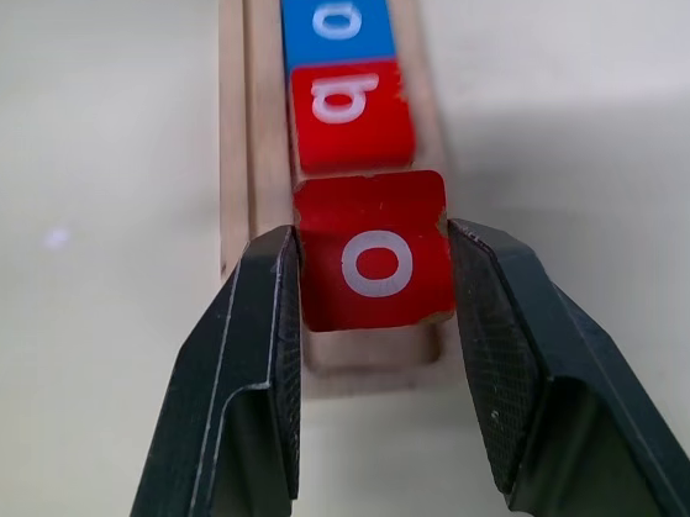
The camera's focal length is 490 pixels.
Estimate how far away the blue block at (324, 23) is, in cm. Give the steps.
Physical span ≈ 3.2 cm
Edges: (284, 31), (388, 12)
Span in the image = √((388 − 284)² + (31 − 12)²) = 106 px
Distance = focal length × physical span / span in the image = 490 × 3.2 / 106 = 14.8 cm
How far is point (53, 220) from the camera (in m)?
0.13
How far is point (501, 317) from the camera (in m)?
0.07
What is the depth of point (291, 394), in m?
0.07
